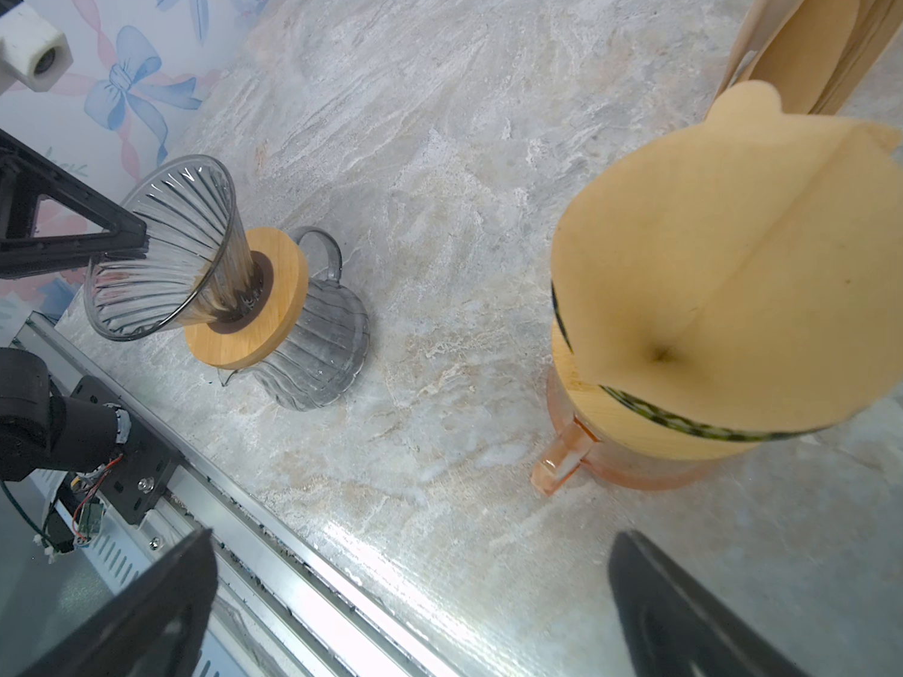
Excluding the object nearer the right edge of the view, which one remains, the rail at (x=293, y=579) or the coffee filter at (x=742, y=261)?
the rail
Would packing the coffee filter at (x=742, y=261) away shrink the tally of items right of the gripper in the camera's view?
yes
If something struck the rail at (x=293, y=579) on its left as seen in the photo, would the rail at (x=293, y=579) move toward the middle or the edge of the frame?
the middle
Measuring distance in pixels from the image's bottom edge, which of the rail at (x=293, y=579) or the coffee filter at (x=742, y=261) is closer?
the rail
